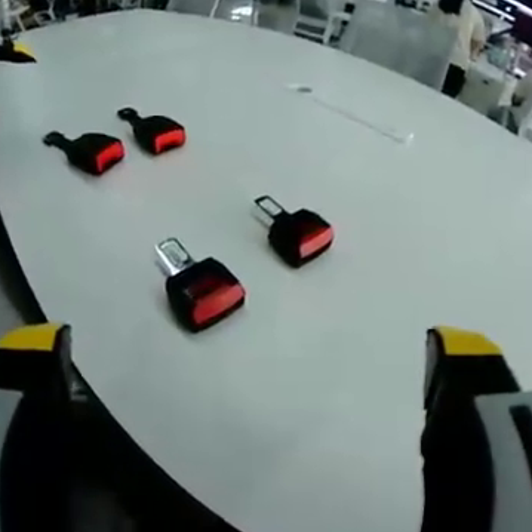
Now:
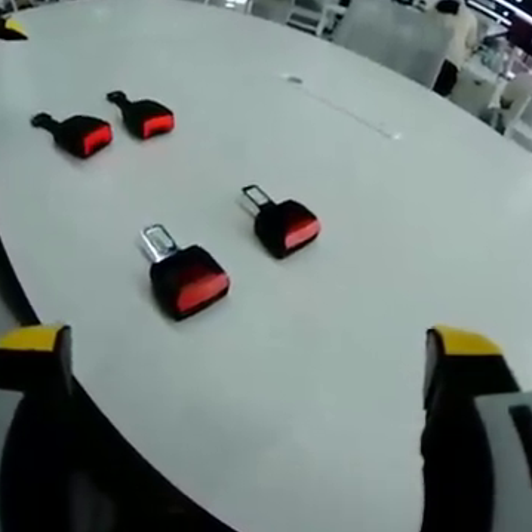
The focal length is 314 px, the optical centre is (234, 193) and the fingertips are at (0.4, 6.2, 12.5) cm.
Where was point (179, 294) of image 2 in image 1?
[195, 306]
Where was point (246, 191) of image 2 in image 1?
[259, 203]
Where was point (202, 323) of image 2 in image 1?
[219, 335]
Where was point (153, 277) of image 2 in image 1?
[169, 291]
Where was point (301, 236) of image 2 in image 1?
[316, 244]
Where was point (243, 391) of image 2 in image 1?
[261, 399]
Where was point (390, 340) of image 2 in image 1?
[404, 343]
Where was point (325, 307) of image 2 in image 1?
[340, 313]
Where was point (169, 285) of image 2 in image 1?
[185, 297]
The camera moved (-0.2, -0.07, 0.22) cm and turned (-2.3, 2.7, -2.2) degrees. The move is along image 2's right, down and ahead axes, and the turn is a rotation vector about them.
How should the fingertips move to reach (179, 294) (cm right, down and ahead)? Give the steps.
Match in image 1: (195, 306)
Lens distortion: small
With the camera's turn undone = (195, 306) rotated by (2.3, -2.7, 2.2) degrees = (176, 291)
Parallax in x = 176 - 179 = -3 px, too small to triangulate
Depth by eye: about 21.1 cm
Right of the camera: about -3.9 cm
Down from the camera: about 7.1 cm
From the fingertips = (right, down, depth) - fingertips = (-3.9, 7.1, 21.1) - (0.4, 6.2, 12.5) = (-4.3, 0.9, 8.6) cm
Would the fingertips close on that exact spot? no
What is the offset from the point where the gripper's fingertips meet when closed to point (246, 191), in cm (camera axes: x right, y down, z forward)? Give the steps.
Match in image 1: (259, 203)
Lens distortion: small
With the camera's turn undone = (259, 203) rotated by (2.3, -2.7, 2.2) degrees = (244, 191)
Parallax in x = 244 - 246 = -2 px, too small to triangulate
Depth by eye: about 32.5 cm
Right of the camera = (x - centre x) * depth / focal length = (246 - 234) * 32.5 / 314 = 1.2 cm
Down from the camera = (y - centre y) * depth / focal length = (191 - 193) * 32.5 / 314 = -0.2 cm
From the fingertips = (right, down, depth) - fingertips = (1.2, -0.2, 32.5) - (0.4, 6.2, 12.5) = (0.8, -6.4, 20.0) cm
Would the fingertips close on that exact spot? no
